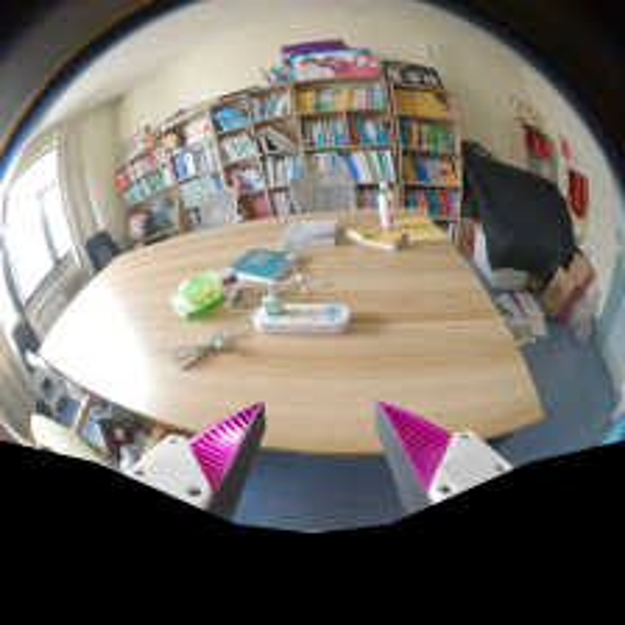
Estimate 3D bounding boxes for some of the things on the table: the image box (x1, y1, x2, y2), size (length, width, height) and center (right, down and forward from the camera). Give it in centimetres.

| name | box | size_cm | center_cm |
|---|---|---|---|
| white power strip | [251, 304, 349, 335] | [22.2, 5.7, 3.3] | [-2.7, 2.3, 57.6] |

